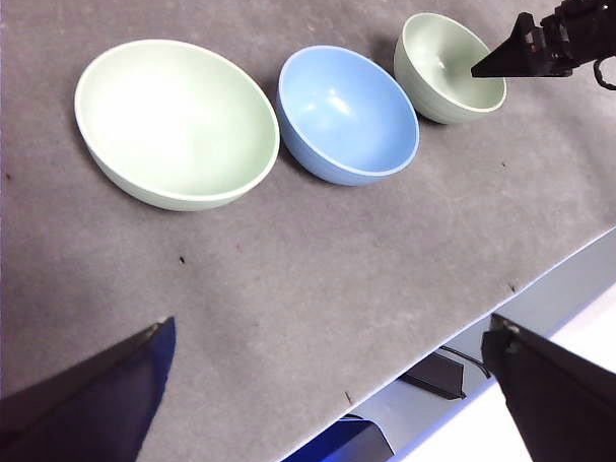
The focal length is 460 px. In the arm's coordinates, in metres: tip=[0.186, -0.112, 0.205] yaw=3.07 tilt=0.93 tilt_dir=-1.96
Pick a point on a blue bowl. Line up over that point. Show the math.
Blue bowl: pixel (348, 120)
Going straight down, the gripper lands at: (208, 424)
Offset right in the image ≈ 0.099 m
Offset up in the image ≈ 0.288 m
Image right, in the arm's axes = (cos(yaw), sin(yaw)) = (cos(3.07), sin(3.07)) = (-0.997, 0.072)
Image up, in the arm's axes = (-sin(yaw), cos(yaw)) = (-0.072, -0.997)
Move = offset right × image right + offset up × image up = 0.099 × (-0.997, 0.072) + 0.288 × (-0.072, -0.997) = (-0.119, -0.280) m
New position = tip + move = (0.186, -0.112) + (-0.119, -0.280) = (0.067, -0.392) m
Length of the move = √((-0.119)² + (-0.280)²) = 0.304 m
Lined up before the move (within 0.02 m)? 0.304 ≥ 0.02, so no
